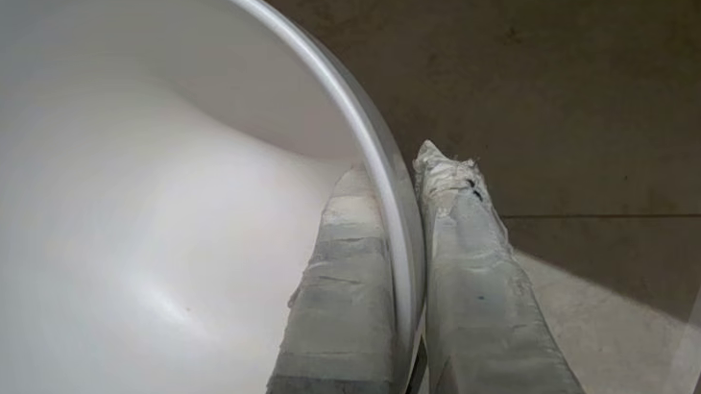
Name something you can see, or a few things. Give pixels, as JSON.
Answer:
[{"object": "dish", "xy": [100, 246]}]

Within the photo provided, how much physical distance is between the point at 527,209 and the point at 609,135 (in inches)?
4.17

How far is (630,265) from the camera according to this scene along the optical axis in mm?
601

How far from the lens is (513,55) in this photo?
0.625 m

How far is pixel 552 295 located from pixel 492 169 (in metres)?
0.140

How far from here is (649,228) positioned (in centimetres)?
59.6

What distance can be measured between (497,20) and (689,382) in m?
0.403

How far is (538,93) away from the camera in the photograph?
0.619 metres

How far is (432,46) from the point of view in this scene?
0.645m

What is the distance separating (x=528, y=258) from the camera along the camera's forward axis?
0.625 m

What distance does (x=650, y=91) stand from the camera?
593mm

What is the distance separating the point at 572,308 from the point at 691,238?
13.0cm

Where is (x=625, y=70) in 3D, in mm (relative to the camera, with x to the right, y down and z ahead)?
(267, -123, 599)

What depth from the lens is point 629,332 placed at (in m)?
0.602

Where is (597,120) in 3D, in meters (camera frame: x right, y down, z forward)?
(0.243, -0.075, 0.606)
